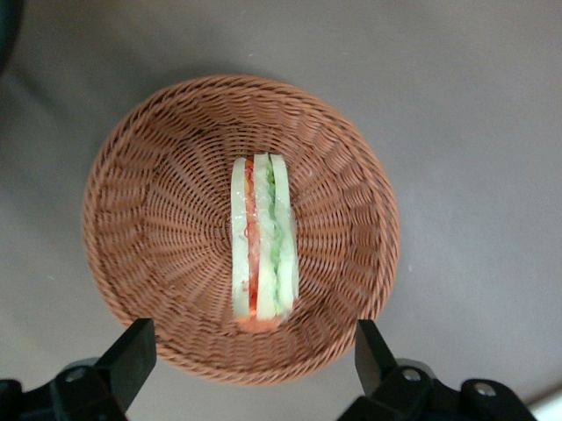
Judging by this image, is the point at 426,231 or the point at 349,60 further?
the point at 426,231

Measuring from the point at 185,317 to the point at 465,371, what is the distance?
0.313 m

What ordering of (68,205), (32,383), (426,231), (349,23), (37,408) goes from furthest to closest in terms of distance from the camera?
(32,383)
(68,205)
(426,231)
(349,23)
(37,408)

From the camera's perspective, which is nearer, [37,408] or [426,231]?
[37,408]

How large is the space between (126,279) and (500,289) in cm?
38.5

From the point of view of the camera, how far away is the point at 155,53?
0.332m

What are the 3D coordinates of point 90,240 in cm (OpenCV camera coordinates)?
(-18.4, 2.4, 32.2)

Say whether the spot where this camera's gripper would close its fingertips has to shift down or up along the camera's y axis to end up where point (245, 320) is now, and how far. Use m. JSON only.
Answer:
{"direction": "down", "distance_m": 0.025}

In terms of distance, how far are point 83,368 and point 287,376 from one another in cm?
25.7

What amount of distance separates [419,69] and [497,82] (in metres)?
0.071

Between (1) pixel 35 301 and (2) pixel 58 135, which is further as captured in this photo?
(1) pixel 35 301

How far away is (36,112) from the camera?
13.99 inches

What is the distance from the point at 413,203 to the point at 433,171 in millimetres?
36

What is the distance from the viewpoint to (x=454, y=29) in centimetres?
30.3

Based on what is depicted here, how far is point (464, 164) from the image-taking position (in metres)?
0.327

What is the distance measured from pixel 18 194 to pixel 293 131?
316mm

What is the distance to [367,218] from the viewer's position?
0.310 m

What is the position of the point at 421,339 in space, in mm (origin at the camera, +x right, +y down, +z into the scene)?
(150, 136, 370)

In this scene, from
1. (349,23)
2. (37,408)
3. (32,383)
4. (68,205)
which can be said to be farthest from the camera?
(32,383)

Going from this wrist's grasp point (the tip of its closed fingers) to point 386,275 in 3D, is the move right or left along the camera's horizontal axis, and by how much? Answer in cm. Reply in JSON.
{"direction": "right", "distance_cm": 10.4}

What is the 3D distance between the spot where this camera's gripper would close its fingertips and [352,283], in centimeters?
18.6

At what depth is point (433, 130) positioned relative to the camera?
32.3 cm

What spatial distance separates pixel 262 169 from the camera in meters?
0.302

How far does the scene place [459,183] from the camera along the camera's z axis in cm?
33.1

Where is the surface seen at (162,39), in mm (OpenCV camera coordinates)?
(-117, -170, 328)

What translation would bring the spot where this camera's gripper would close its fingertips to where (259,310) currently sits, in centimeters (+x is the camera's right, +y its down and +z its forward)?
(-0.5, 1.6, 8.2)

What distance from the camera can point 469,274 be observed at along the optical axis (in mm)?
350
